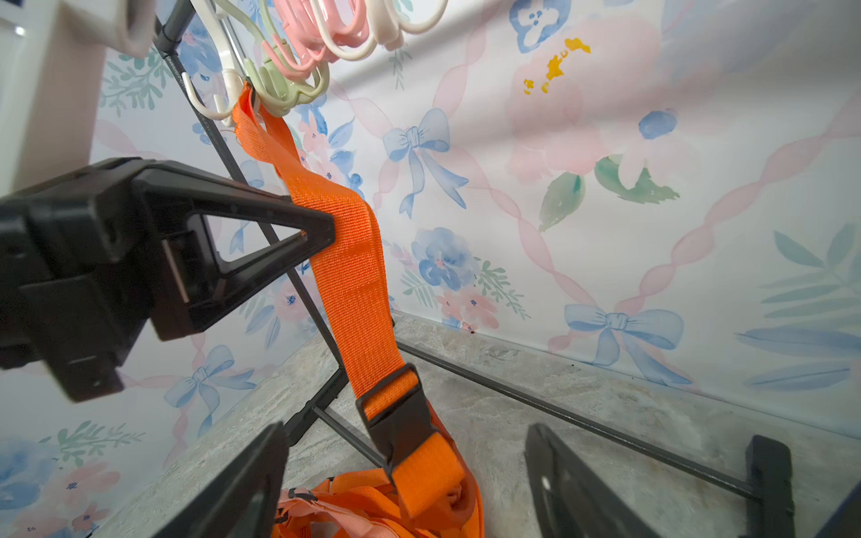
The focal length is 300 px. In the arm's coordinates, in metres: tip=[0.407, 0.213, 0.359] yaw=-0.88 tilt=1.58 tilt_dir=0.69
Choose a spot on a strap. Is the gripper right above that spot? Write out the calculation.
Strap: pixel (396, 385)
Spot straight below the gripper: below the picture
Error right in the picture ~ -0.031 m
Error up in the picture ~ 0.091 m
Picture right, in the arm's axes = (cos(yaw), sin(yaw)) = (cos(-0.88), sin(-0.88)) = (0.637, -0.771)
Picture up, in the arm's axes = (-sin(yaw), cos(yaw)) = (0.771, 0.637)
Move = error right * picture right + error up * picture up = -0.031 * (0.637, -0.771) + 0.091 * (0.771, 0.637) = (0.050, 0.082) m
Target = tip + move = (0.407, 0.213) + (0.050, 0.082) = (0.457, 0.295) m
Distance to move = sqrt(0.050**2 + 0.082**2) = 0.096 m
Lined up (within 0.02 m)? 0.096 >= 0.02, so no
